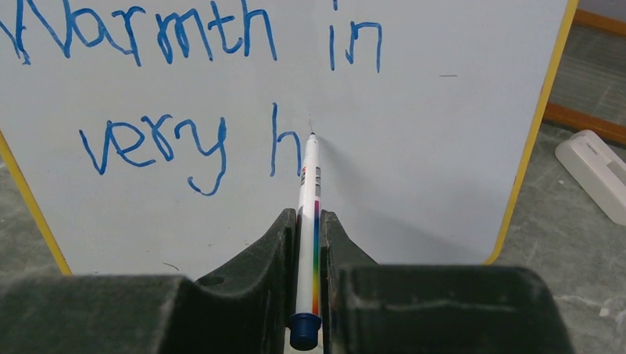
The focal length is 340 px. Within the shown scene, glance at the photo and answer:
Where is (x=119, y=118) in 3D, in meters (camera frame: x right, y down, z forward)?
(-0.117, -0.035, 0.208)

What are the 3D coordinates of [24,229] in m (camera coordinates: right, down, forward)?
(-0.270, 0.049, 0.323)

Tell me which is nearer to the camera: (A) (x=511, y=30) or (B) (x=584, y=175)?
(A) (x=511, y=30)

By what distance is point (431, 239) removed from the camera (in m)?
0.268

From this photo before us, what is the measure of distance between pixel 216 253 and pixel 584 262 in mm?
353

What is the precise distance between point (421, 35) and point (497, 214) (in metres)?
0.152

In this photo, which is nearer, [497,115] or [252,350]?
[252,350]

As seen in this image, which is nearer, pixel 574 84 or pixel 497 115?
pixel 497 115

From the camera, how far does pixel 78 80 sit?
0.643ft

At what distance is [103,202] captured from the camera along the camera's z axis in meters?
0.235

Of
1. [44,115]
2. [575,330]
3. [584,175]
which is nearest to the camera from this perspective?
[44,115]

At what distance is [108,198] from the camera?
234 mm

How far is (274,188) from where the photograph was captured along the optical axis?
0.782ft

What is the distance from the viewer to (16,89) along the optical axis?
0.197m

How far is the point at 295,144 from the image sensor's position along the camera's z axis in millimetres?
223

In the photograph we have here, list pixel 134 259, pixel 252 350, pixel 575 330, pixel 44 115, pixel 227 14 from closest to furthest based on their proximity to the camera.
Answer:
pixel 252 350, pixel 227 14, pixel 44 115, pixel 134 259, pixel 575 330

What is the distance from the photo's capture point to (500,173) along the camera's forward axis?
9.46 inches

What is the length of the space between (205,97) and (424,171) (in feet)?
0.504

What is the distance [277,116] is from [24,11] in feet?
0.459

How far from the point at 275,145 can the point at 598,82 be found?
17.31 inches

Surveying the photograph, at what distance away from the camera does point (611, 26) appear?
0.434 metres

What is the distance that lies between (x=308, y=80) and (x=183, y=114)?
0.079 m

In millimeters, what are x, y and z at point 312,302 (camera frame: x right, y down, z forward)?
(0, 37, 101)
